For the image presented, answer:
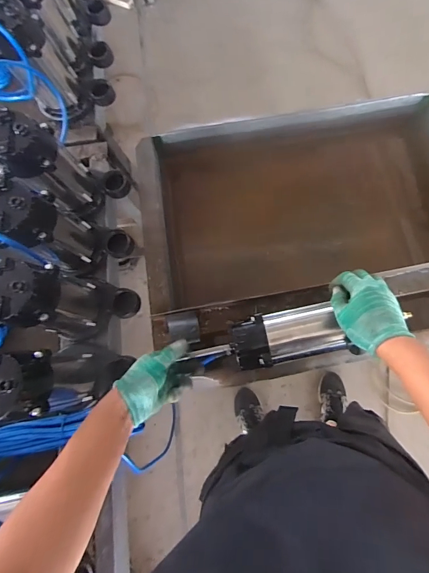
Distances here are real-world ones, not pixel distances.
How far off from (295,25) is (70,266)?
153.6 centimetres

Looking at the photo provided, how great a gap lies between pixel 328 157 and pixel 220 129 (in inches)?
10.51

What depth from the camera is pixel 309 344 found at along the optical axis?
22.60 inches

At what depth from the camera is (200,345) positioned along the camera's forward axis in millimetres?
677

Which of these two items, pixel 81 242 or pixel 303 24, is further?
pixel 303 24

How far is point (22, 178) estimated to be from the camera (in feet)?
2.003

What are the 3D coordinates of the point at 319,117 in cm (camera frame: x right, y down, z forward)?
(25.2, -40.2, 73.8)

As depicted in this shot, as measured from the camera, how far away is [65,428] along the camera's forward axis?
0.634m

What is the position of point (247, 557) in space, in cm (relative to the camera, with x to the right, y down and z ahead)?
(2.9, 20.5, 27.7)

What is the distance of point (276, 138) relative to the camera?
766 mm

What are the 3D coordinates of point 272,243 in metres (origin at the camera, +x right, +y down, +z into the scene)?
(0.155, -0.115, 0.833)

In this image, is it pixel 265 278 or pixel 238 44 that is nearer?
pixel 265 278

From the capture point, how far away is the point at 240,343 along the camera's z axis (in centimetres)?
59.1

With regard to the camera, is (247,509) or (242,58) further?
(242,58)

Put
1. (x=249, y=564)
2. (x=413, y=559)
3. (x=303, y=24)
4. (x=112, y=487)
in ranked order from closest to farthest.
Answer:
(x=413, y=559) → (x=249, y=564) → (x=112, y=487) → (x=303, y=24)

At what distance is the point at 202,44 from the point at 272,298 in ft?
5.018

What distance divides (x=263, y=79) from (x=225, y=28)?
301 mm

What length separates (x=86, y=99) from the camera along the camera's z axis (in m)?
0.819

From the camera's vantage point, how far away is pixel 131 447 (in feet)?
4.462

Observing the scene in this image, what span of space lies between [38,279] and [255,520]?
0.415 meters

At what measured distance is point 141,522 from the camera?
1357 mm

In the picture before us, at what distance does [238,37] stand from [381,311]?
166.1 centimetres

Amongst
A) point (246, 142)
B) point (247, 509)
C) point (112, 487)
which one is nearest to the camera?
point (247, 509)
